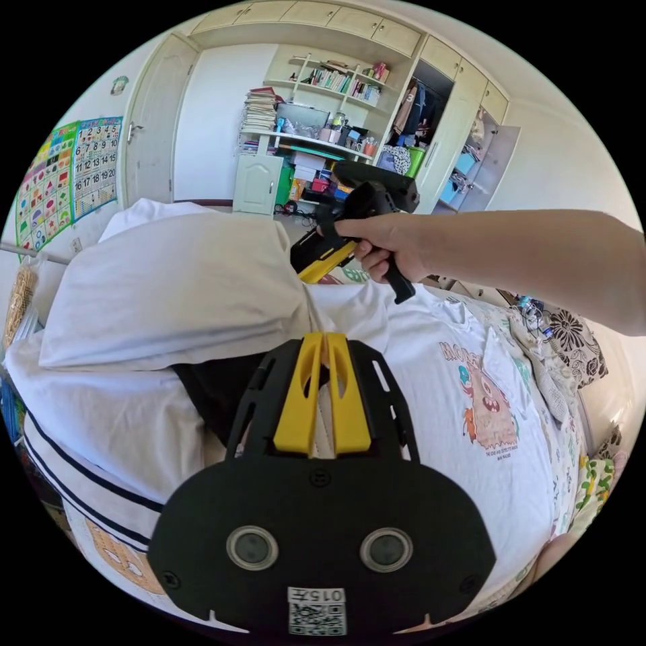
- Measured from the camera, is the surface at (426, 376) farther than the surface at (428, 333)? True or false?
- False.
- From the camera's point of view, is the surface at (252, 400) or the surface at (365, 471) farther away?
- The surface at (252, 400) is further away.
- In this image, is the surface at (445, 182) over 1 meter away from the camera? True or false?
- True.
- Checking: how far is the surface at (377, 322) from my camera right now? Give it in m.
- Depth: 0.401 meters.
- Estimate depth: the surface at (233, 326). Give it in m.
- Somewhere near 0.158 meters.
